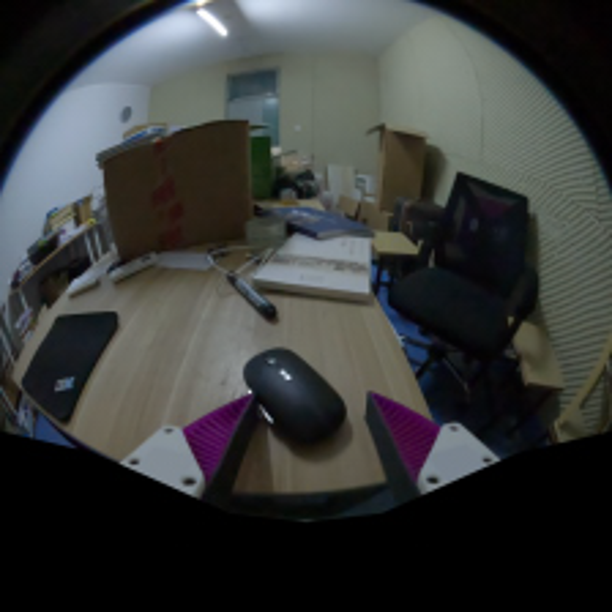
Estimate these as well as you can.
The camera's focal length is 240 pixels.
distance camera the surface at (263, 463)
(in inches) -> 6.0 in
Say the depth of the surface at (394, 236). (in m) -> 1.496 m
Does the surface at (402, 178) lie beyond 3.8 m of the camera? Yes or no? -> No
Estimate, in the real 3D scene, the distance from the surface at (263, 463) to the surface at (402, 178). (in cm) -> 212.5 cm
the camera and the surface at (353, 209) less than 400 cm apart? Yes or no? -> Yes
